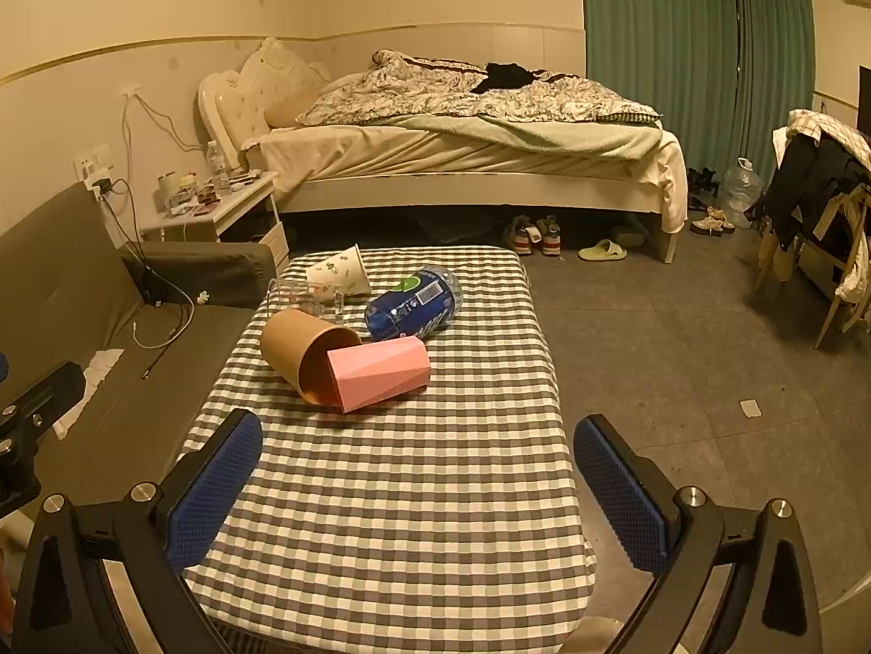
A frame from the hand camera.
### What is the direct line distance between the white patterned cup seen at <341, 271> and the pink faceted cup seen at <381, 372>, in metres? Digits only.
0.194

### Check which of the checked tablecloth seen at <396, 506> and the blue bottle seen at <414, 303> is farther from the camera.
blue bottle

### What is the depth value of the white patterned cup seen at <341, 271>, in metres? Digits only.
0.496

### How far does the blue bottle seen at <414, 303> extend at its longest, in metres? Digits only.
0.123

